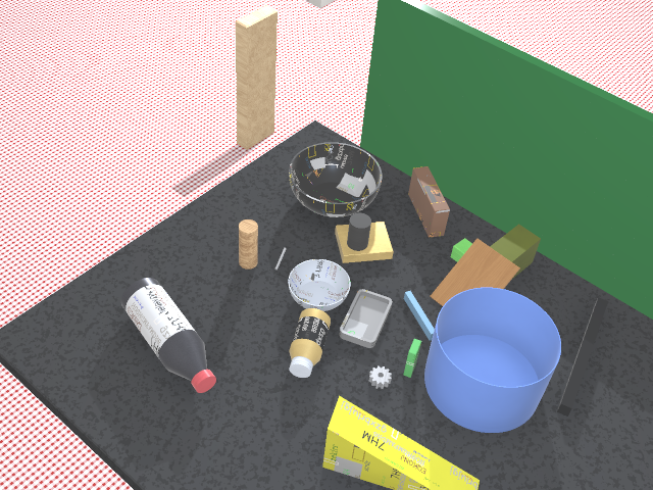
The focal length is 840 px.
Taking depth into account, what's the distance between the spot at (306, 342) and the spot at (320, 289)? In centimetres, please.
14
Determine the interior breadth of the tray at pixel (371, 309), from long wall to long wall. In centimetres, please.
5
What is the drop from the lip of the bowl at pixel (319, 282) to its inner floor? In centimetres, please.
3
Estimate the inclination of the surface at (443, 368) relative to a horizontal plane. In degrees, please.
90
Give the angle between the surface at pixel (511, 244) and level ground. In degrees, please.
0
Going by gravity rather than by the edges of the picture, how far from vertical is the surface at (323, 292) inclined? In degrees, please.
90
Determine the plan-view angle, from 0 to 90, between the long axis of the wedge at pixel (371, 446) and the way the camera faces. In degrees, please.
77
